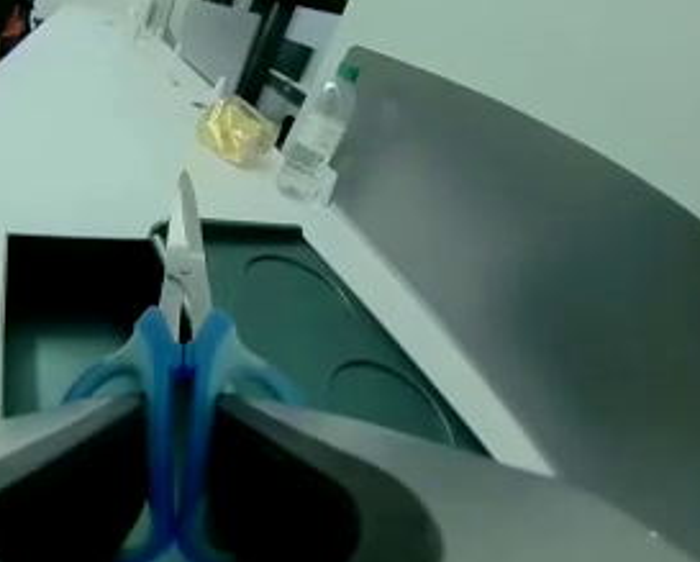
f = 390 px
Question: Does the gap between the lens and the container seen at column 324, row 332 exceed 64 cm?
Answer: no

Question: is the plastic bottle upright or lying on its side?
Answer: upright

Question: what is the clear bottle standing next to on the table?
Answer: the clear bottle is next to a shiny yellow packet.

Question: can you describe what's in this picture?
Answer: a gripper holds a pair of blue-handled scissors over a dark tray on a white table, with a clear green-capped bottle and a shiny yellow packet further back.

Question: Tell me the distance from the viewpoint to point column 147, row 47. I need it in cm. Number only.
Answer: 120.5

